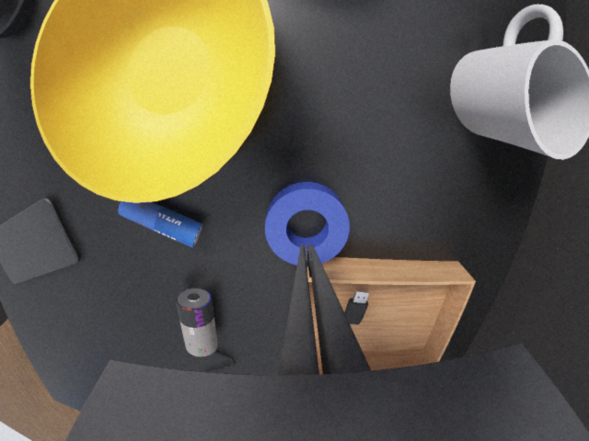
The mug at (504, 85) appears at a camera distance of 13 centimetres.
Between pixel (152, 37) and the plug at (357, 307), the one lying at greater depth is the plug at (357, 307).
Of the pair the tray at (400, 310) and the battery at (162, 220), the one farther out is the tray.
